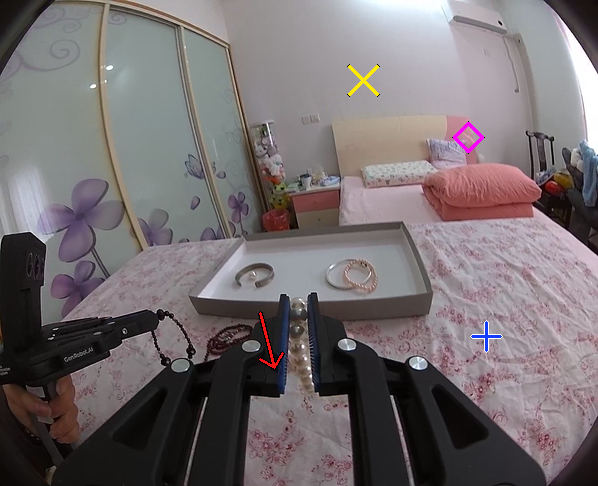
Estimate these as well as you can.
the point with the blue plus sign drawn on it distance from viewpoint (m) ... 0.171
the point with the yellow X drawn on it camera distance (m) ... 1.758
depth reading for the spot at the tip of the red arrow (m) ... 0.070
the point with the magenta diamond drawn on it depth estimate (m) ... 1.662
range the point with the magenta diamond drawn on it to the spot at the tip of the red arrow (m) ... 2.573
